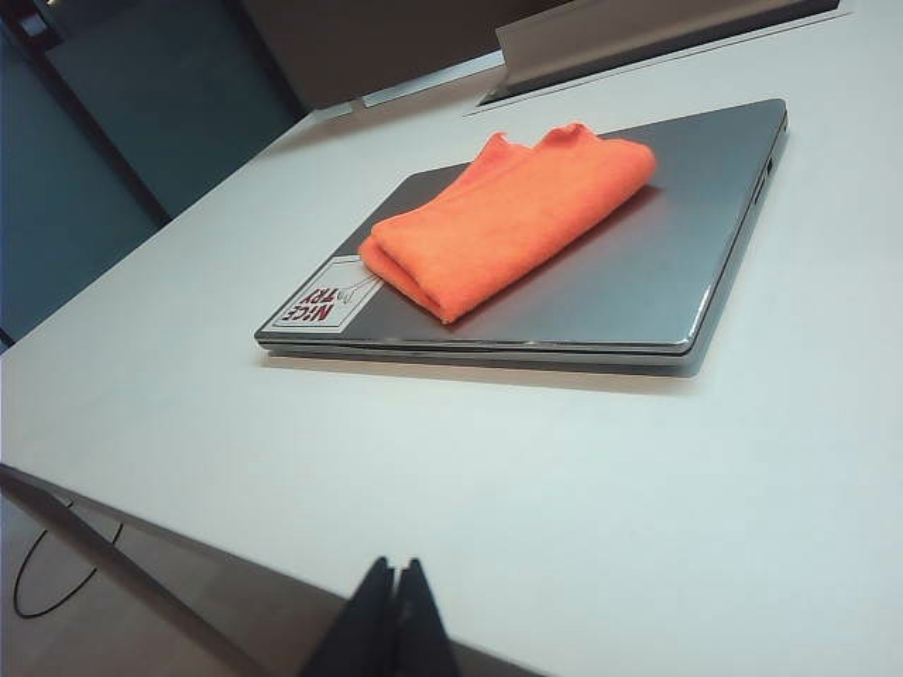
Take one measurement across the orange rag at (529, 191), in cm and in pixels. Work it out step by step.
Physical size ≈ 16.5 cm
Endpoints: (398, 291), (600, 138)
Size in the image = √((600 − 398)² + (291 − 138)²) = 253 px
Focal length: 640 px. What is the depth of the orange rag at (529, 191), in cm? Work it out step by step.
Distance = focal length × physical size ÷ size in the image = 640 × 16.5 ÷ 253 = 41.7 cm
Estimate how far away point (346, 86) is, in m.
1.017
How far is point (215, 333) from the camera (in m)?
0.562
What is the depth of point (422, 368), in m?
0.377
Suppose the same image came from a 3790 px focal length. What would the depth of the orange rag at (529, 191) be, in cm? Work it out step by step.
Distance = focal length × physical size ÷ size in the image = 3790 × 16.5 ÷ 253 = 247.2 cm
